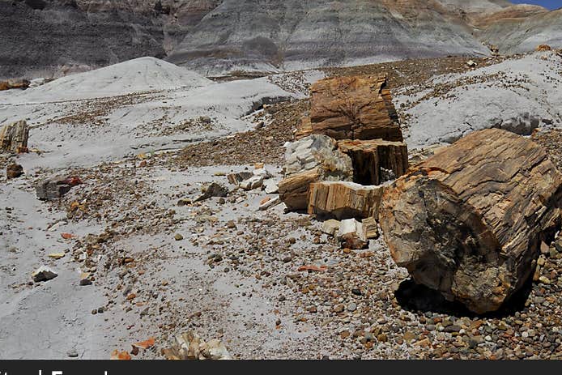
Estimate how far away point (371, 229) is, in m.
6.41
